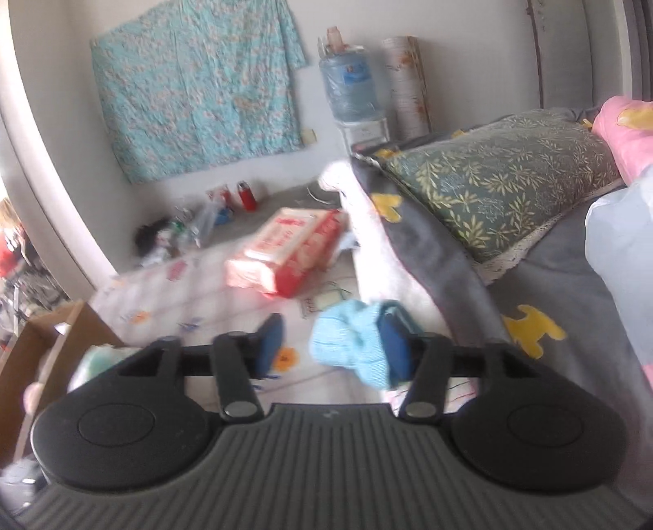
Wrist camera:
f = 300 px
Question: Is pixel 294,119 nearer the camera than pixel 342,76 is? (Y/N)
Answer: N.

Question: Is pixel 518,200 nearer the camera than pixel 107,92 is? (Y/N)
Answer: Y.

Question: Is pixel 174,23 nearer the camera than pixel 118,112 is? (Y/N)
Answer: Y.

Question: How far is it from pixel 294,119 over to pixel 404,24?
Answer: 92cm.

